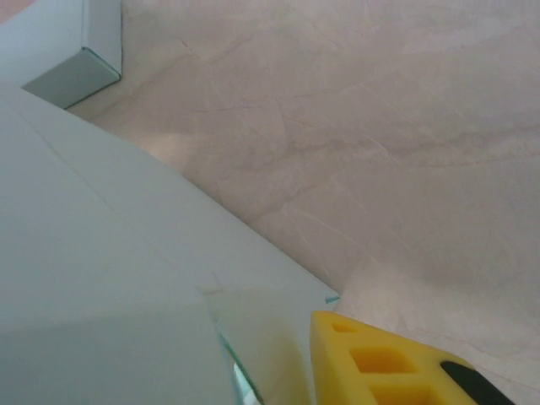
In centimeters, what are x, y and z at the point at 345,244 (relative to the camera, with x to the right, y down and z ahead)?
(4.7, 2.4, 19.7)

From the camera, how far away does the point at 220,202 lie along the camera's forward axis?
0.238 meters

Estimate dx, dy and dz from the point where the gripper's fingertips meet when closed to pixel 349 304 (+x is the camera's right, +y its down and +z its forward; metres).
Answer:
(0.046, 0.022, 0.095)

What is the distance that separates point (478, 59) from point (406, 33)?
48mm

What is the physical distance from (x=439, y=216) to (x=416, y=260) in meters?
0.027

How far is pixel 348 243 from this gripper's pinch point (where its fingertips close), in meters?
0.114

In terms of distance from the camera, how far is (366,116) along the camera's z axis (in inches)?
8.32

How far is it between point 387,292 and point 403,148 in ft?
0.276

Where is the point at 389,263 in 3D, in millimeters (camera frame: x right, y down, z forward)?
(69, 34, 185)

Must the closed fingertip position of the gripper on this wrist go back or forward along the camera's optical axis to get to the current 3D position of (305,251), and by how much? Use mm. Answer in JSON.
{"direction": "forward", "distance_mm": 113}

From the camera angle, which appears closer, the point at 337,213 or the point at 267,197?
the point at 337,213

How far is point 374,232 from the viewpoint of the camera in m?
0.192

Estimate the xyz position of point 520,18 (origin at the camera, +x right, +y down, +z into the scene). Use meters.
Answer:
(0.146, -0.107, 0.189)

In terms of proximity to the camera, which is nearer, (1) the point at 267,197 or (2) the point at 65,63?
(1) the point at 267,197

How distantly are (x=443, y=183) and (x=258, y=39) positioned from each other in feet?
0.583

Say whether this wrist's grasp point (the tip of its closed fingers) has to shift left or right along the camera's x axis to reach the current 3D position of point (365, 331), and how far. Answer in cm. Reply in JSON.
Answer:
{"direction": "right", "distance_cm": 2.2}

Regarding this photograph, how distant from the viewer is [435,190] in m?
0.185

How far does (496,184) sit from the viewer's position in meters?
0.174

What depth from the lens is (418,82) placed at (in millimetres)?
203

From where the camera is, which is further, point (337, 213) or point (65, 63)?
point (65, 63)

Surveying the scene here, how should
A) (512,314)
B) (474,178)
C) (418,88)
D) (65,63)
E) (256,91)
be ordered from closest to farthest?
1. (512,314)
2. (474,178)
3. (418,88)
4. (256,91)
5. (65,63)

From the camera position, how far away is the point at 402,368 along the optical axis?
0.066 m

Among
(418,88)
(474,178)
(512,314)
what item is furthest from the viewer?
(418,88)

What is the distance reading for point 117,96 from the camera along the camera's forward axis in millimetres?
315

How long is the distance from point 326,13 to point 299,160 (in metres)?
0.116

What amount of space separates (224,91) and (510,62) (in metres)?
0.188

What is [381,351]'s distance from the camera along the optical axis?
0.070m
